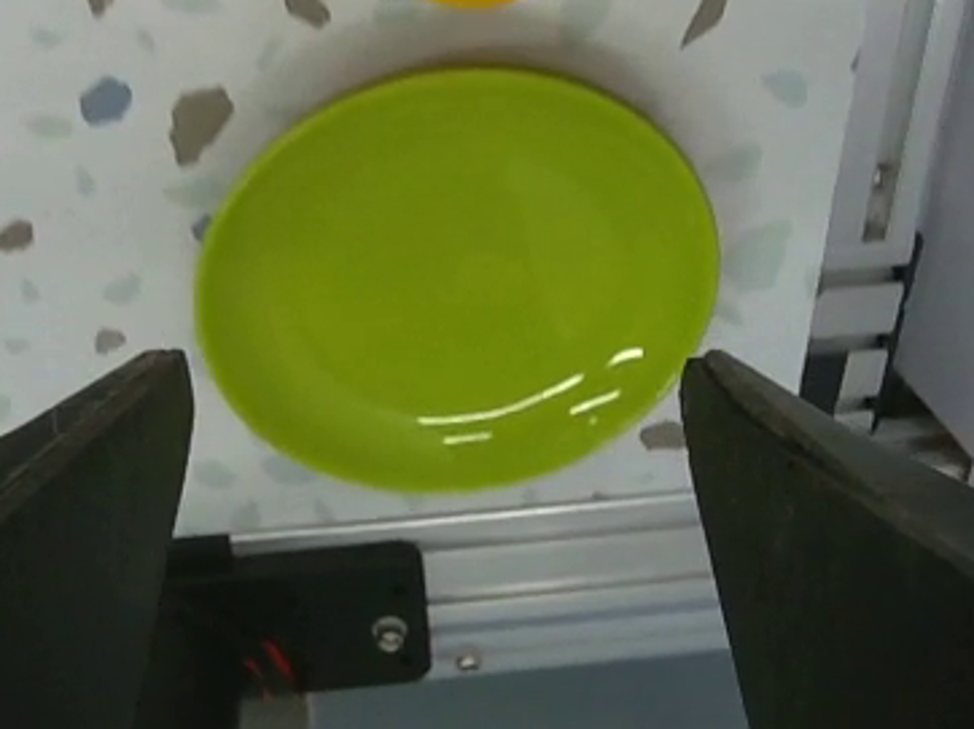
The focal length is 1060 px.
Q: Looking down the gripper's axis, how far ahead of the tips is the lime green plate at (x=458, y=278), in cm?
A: Roughly 11.2 cm
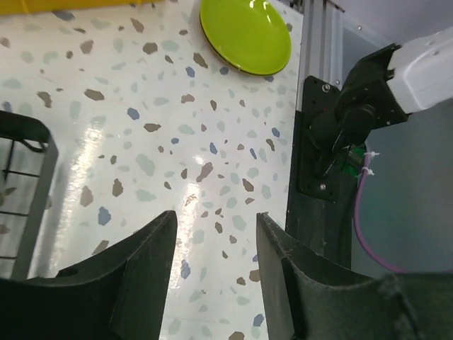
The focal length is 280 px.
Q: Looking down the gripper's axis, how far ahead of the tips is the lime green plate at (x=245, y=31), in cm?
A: Roughly 35.4 cm
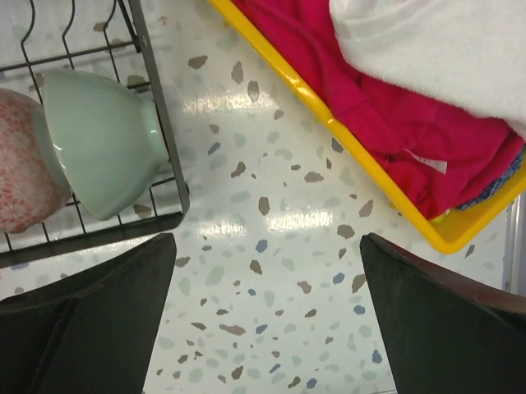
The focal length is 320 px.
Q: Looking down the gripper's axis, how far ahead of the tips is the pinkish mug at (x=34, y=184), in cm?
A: Roughly 7.3 cm
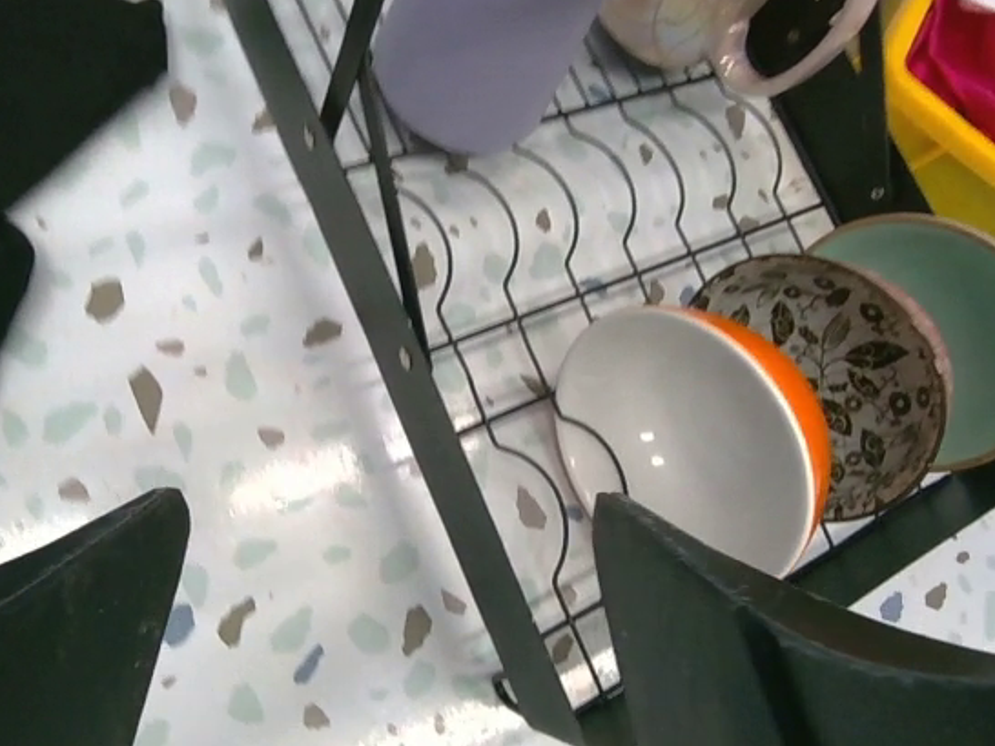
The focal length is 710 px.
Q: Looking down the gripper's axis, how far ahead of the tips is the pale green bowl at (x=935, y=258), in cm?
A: Roughly 16.1 cm
